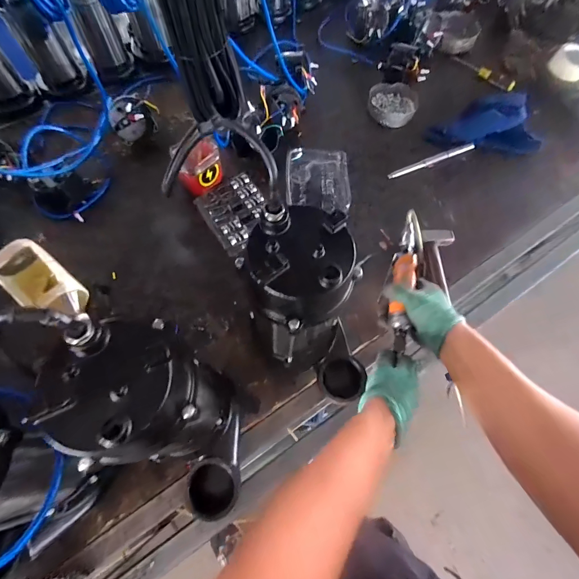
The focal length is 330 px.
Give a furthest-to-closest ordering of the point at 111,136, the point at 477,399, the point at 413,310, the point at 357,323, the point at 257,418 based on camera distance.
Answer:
the point at 111,136 → the point at 357,323 → the point at 257,418 → the point at 413,310 → the point at 477,399

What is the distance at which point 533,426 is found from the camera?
0.360 meters

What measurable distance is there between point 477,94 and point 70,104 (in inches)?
41.58

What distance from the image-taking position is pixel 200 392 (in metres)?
0.497

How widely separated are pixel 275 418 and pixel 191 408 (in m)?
0.304

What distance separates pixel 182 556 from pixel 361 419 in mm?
383

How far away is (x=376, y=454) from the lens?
351 mm

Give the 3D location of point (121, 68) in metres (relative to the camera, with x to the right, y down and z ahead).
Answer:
(-0.449, -0.592, 0.885)

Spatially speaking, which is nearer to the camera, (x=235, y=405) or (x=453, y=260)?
(x=235, y=405)

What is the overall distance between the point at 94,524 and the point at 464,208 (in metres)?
0.959

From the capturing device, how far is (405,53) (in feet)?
2.853

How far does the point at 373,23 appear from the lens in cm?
97.8

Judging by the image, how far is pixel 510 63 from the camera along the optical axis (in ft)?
3.302

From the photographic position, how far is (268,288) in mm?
315

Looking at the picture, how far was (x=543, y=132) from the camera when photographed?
0.981m

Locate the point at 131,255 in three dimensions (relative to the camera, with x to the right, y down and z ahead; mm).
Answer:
(-348, -75, 729)

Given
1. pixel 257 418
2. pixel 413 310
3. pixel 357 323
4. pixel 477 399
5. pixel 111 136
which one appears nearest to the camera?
pixel 477 399

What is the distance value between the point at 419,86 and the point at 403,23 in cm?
25.0

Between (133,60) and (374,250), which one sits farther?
(133,60)

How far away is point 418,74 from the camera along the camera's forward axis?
877 millimetres

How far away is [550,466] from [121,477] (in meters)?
0.594

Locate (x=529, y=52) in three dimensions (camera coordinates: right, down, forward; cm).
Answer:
(68.6, -68.0, 94.6)

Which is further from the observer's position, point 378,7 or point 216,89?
point 378,7
